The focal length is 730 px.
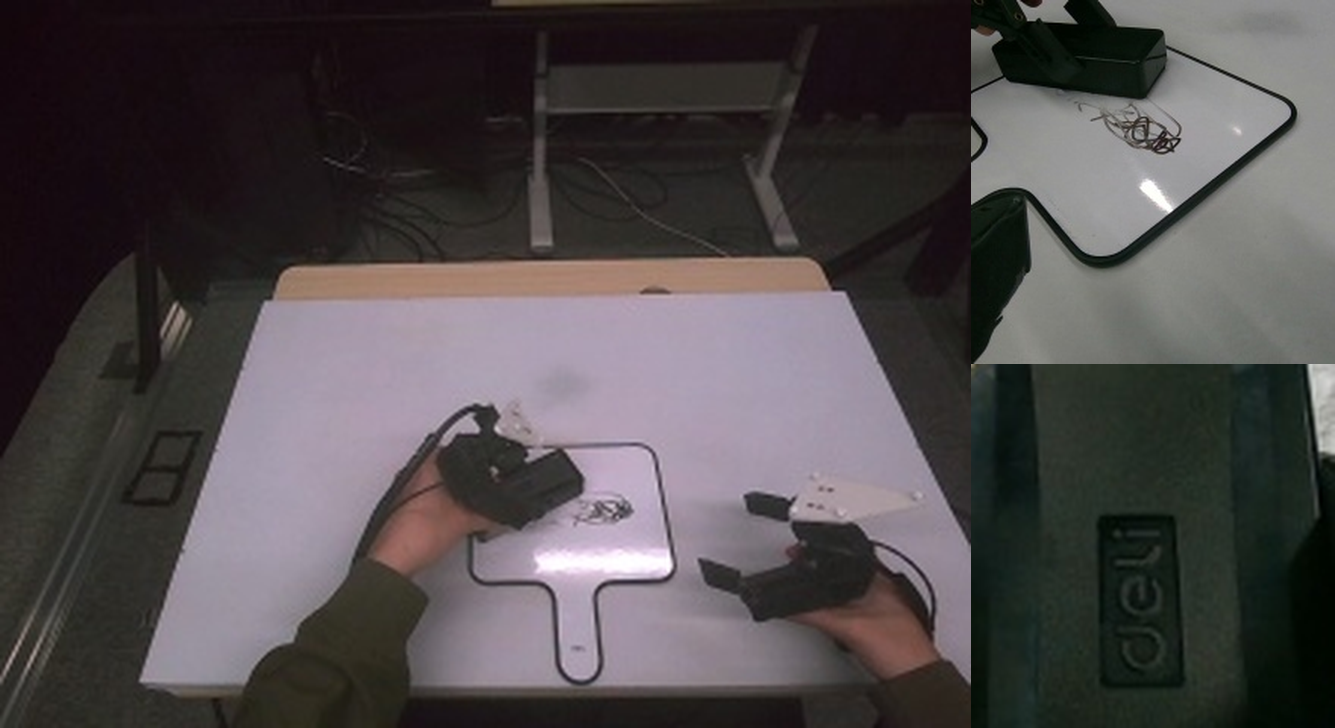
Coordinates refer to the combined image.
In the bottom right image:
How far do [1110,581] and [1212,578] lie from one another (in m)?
0.011

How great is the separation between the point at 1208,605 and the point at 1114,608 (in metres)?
0.010

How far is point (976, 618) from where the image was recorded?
0.078m

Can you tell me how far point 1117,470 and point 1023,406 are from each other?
0.013 m

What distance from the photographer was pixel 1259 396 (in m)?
0.087

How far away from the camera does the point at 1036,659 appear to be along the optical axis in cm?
7.7

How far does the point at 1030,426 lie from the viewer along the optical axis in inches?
3.26

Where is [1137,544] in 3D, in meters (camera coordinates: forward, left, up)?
(0.082, 0.002, 0.000)

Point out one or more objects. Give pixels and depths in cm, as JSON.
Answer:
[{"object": "eraser", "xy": [1127, 446], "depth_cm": 8.4}]

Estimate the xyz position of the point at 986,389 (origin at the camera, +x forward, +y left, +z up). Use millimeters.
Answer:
(83, 20, 18)

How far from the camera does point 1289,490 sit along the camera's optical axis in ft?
0.281

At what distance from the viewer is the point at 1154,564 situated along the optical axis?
0.266ft

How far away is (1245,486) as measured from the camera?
8.5 cm

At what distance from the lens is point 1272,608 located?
8.2 centimetres
